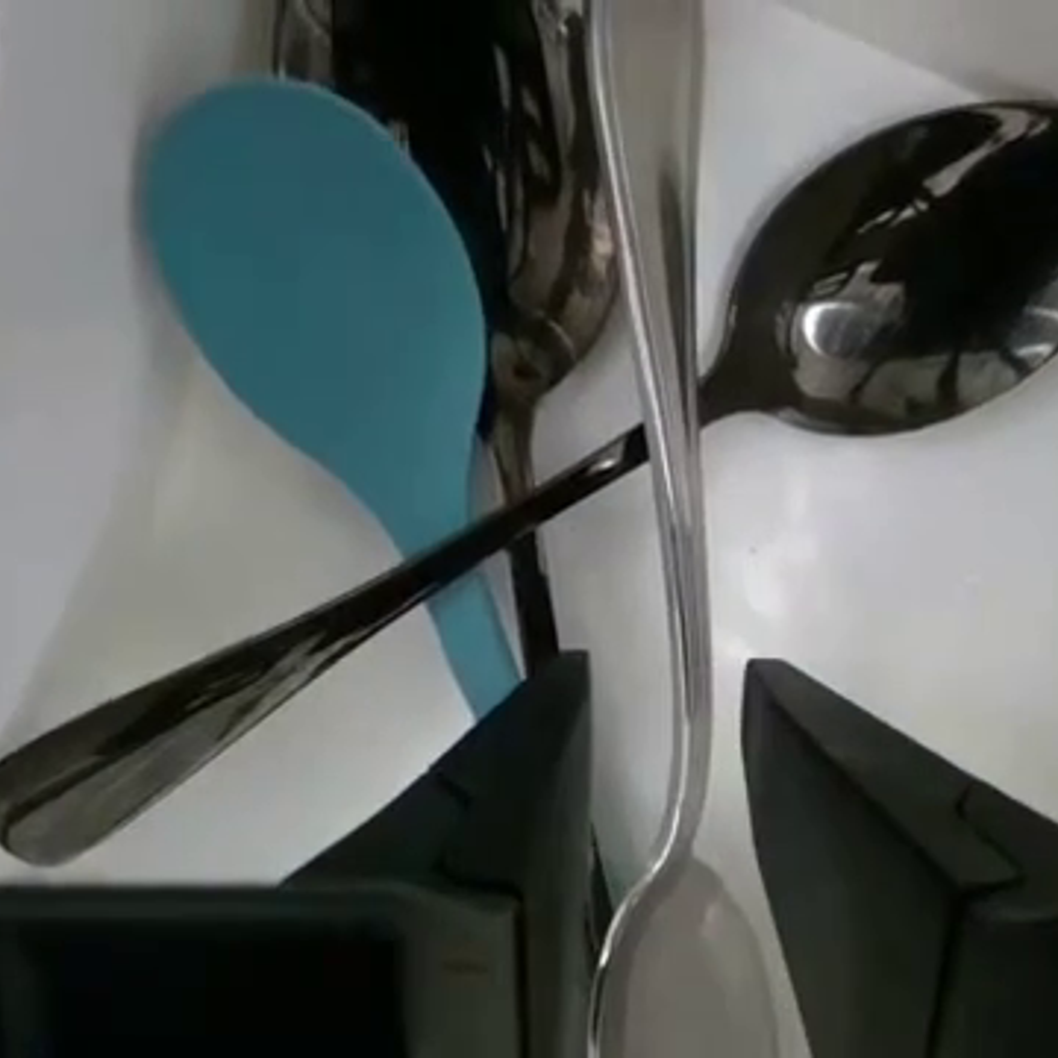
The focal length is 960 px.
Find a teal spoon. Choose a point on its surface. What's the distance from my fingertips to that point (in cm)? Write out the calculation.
Where the fingertips would meet: at (678, 701), depth ~ 10.9 cm
Teal spoon: at (298, 221), depth ~ 11.1 cm
Forward = object depth - fingertip depth = 11.1 - 10.9 = 0.2 cm
Right of the fingertips ~ -4.4 cm
Down from the fingertips ~ -5.5 cm
Distance = sqrt(forward**2 + right**2 + down**2) = sqrt(0.2**2 + (-4.4)**2 + (-5.5)**2) = 7.0 cm
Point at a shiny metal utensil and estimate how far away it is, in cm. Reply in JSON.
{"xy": [468, 72], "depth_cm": 11.9}
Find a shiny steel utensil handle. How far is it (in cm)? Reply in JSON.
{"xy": [69, 789], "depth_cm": 12.5}
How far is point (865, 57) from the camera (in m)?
0.127
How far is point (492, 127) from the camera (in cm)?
12.2
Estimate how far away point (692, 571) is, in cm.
14.7
